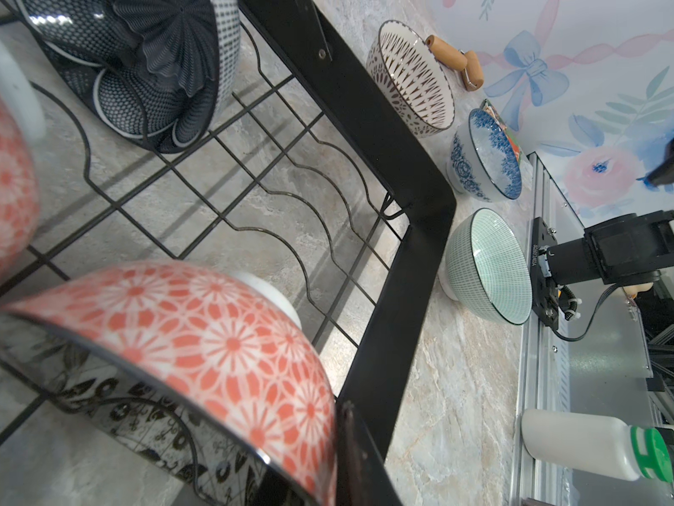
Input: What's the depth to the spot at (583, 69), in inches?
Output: 21.7 inches
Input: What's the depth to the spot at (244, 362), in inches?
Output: 2.3 inches
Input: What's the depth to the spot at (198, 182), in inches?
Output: 7.0 inches
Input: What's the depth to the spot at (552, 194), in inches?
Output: 25.6 inches
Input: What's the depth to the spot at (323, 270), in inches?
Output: 8.7 inches
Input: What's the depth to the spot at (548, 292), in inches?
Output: 18.0 inches
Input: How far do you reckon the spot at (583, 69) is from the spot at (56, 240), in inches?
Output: 31.1 inches
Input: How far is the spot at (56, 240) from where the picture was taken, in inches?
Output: 5.1 inches
